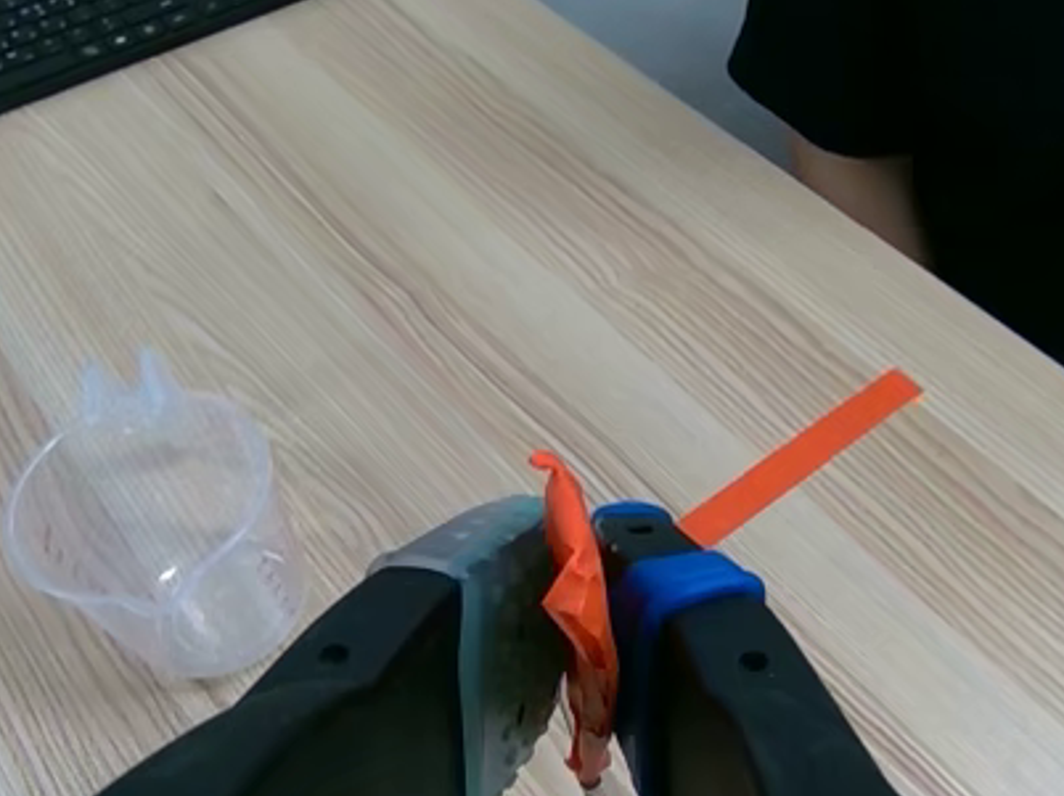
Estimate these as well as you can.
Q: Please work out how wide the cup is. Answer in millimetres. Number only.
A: 114
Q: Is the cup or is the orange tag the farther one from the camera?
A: cup
